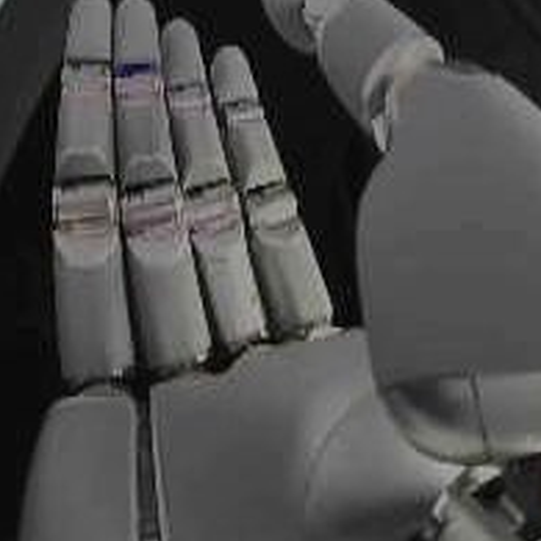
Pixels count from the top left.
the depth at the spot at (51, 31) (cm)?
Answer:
23.1 cm
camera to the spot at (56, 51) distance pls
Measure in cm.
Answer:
24.8 cm
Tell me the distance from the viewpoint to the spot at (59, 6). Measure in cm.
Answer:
22.5 cm
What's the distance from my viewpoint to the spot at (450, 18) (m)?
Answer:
0.791 m
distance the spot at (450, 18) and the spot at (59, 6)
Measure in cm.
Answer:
92.2 cm
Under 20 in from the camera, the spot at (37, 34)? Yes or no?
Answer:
Yes
